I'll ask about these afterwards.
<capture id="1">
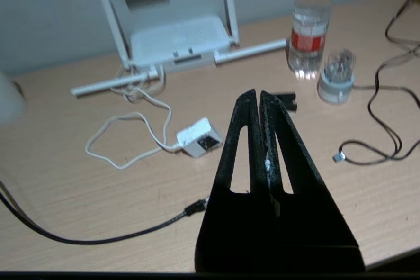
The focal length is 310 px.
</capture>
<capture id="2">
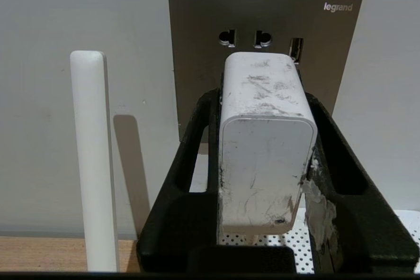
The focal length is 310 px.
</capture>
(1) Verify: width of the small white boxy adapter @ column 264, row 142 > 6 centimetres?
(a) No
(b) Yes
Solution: a
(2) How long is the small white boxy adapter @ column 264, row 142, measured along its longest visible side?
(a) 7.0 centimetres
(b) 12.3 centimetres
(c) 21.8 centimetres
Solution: a
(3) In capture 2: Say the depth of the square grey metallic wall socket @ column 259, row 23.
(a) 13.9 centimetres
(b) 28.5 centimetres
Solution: a
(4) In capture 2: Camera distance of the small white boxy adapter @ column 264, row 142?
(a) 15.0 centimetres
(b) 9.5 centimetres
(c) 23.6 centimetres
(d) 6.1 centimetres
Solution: b
